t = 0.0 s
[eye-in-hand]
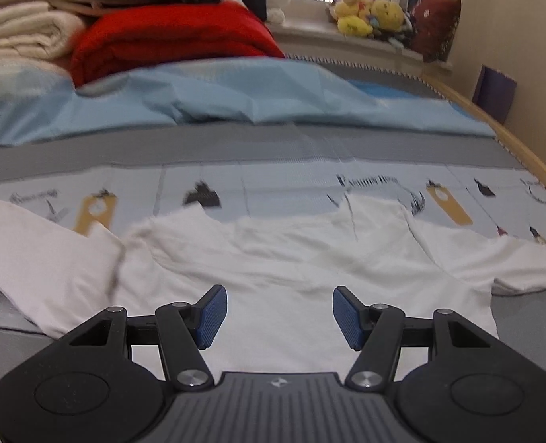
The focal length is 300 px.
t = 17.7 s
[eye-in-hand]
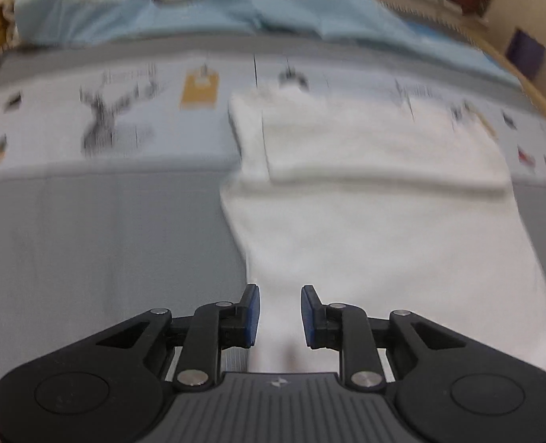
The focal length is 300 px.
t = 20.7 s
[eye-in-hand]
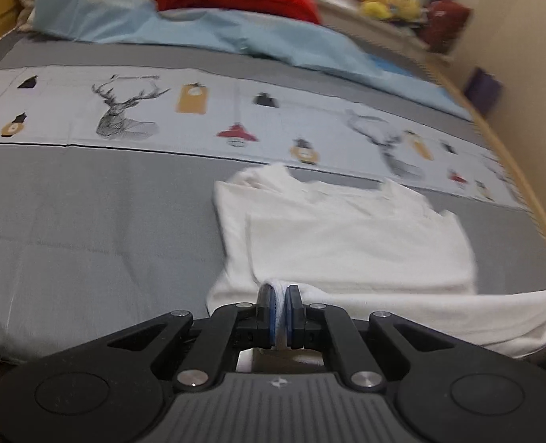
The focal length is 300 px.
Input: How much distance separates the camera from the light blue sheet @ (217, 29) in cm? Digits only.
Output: 75.8
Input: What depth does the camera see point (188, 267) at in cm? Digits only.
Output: 36.3
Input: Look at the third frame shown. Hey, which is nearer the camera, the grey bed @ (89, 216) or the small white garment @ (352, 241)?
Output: grey bed
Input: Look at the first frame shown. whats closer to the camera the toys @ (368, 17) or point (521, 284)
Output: point (521, 284)
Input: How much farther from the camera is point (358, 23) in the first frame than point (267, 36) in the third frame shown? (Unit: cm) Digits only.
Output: 25.5
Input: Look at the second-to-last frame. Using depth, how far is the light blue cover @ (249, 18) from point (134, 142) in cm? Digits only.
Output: 48.9
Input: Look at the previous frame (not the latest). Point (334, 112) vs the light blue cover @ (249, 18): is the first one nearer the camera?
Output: Yes.
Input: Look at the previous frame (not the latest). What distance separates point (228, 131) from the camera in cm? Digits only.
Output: 39.7
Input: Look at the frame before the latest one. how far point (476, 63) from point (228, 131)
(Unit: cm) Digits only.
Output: 96.0
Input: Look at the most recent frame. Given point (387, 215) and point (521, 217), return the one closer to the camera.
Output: point (387, 215)
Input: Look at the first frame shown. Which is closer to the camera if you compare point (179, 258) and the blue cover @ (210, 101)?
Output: point (179, 258)
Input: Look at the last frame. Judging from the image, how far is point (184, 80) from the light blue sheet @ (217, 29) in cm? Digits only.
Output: 29.1
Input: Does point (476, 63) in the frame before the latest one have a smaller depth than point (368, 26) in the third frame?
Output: Yes.
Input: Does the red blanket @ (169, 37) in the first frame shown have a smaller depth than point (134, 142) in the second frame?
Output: No.
